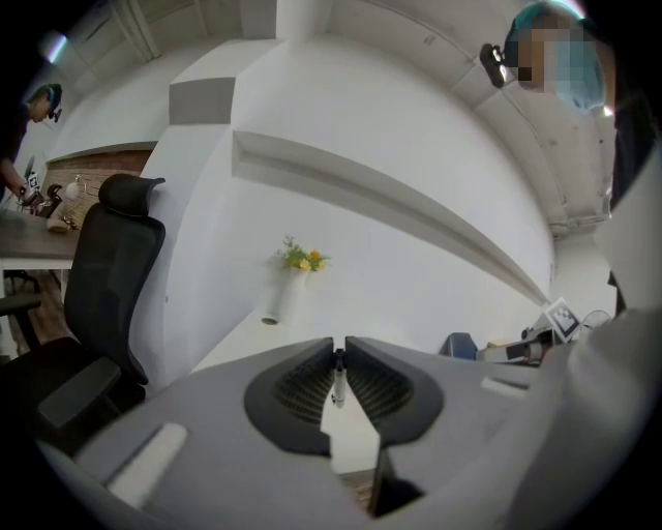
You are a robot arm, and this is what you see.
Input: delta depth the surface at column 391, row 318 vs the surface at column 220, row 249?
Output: 15.1 cm
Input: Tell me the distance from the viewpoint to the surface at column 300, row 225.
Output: 68.8 cm
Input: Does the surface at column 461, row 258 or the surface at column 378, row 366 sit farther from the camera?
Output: The surface at column 461, row 258
